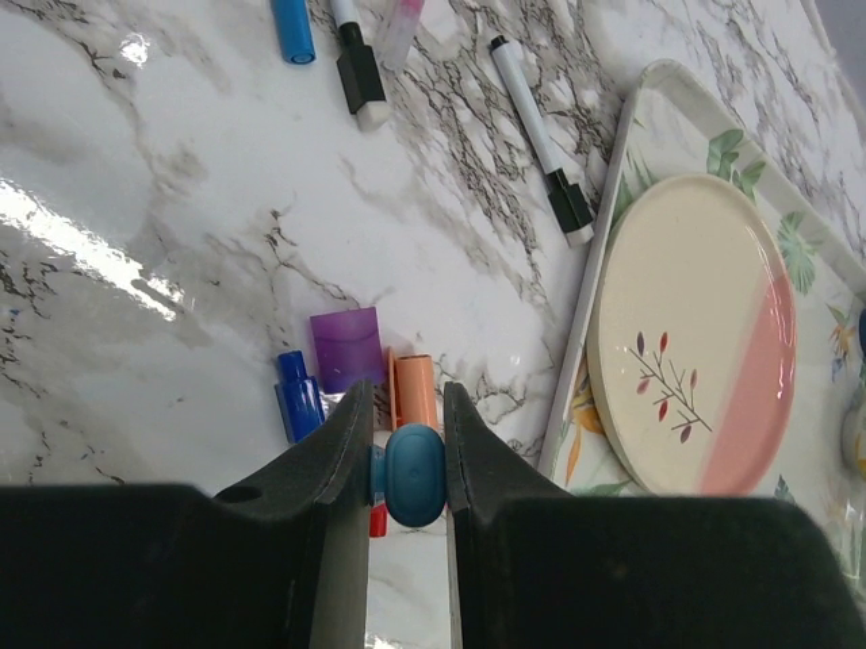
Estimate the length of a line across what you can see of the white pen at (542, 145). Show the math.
Actual size ≈ 11.1 cm
Opposite edges: (495, 38), (585, 241)
Size in the image = √((585 - 495)² + (241 - 38)²) = 222 px
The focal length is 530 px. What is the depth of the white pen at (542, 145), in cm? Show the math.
Distance = focal length · actual size / size in the image = 530 · 11.1 / 222 = 26.5 cm
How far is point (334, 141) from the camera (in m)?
0.216
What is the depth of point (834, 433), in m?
0.455
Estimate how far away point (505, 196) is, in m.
0.266
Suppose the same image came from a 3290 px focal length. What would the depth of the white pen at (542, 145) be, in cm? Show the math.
Distance = focal length · actual size / size in the image = 3290 · 11.1 / 222 = 164.5 cm
